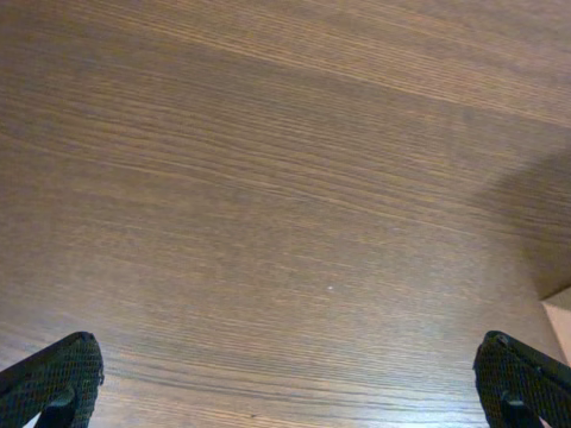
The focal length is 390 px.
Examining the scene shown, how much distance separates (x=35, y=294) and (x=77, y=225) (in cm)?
6.3

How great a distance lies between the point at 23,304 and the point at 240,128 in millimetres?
218

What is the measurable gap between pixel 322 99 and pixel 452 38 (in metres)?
0.123

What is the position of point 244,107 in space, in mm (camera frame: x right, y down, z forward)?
(-33, -85, 310)

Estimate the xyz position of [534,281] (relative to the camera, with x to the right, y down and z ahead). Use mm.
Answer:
(212, 57, 322)

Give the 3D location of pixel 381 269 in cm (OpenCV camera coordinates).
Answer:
(7.9, 4.5, 31.5)

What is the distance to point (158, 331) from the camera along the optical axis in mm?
305

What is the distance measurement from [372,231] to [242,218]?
0.350 feet

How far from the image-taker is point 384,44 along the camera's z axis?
1.039 feet

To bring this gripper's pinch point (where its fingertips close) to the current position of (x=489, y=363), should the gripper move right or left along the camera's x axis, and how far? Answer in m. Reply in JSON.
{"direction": "right", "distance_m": 0.047}

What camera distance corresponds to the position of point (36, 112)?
30.2cm

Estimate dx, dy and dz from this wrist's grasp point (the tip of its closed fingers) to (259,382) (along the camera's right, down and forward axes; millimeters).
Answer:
(-21, 101, 214)

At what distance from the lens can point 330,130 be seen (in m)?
0.314

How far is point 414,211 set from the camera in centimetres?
31.7

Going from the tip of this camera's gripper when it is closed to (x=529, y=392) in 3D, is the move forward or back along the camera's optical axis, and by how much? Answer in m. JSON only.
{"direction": "back", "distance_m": 0.021}

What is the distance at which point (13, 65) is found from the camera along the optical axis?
301 mm

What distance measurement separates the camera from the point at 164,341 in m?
0.306

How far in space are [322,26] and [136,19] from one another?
14.9 cm

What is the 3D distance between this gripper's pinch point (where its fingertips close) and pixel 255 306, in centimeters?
21.9

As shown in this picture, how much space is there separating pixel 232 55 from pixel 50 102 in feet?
0.481

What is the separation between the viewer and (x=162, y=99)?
1.007 ft

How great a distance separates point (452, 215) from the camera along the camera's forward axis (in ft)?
1.045
